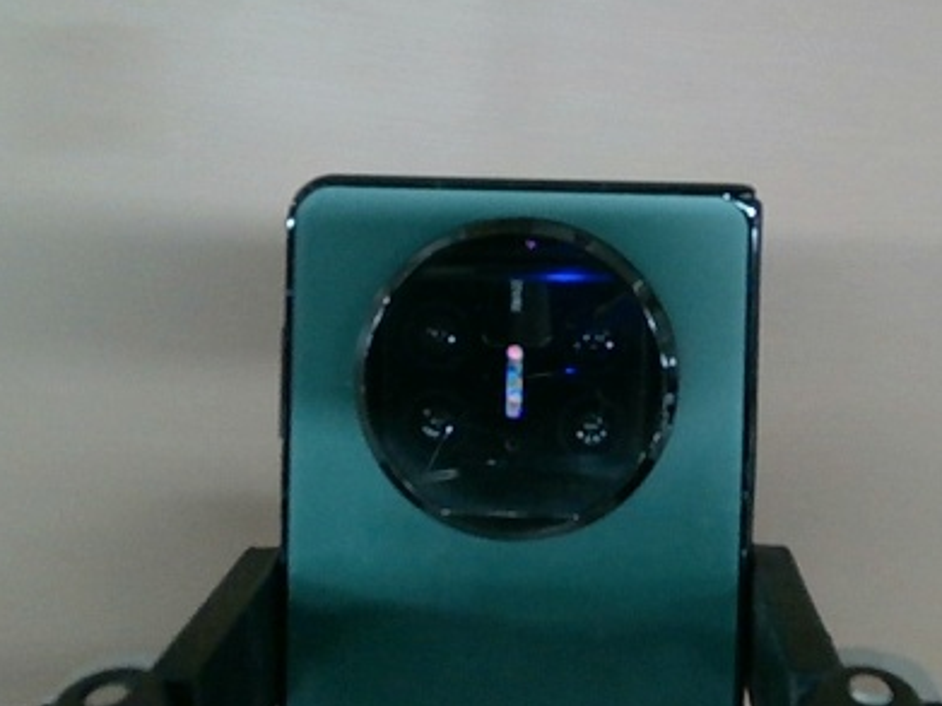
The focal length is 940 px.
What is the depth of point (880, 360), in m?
0.241
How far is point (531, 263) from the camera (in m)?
0.129
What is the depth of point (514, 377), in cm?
12.9
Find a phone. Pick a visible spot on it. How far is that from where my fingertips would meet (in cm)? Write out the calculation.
Where the fingertips would meet: pixel (515, 582), depth ≈ 16.4 cm
Phone: pixel (521, 357), depth ≈ 12.9 cm
Forward = object depth − fingertip depth = 12.9 − 16.4 = -3.5 cm
Right of the fingertips ≈ 0.3 cm
Down from the fingertips ≈ -4.5 cm
Straight-line distance = √(forward² + right² + down²) = √((-3.5)² + 0.3² + (-4.5)²) = 5.7 cm
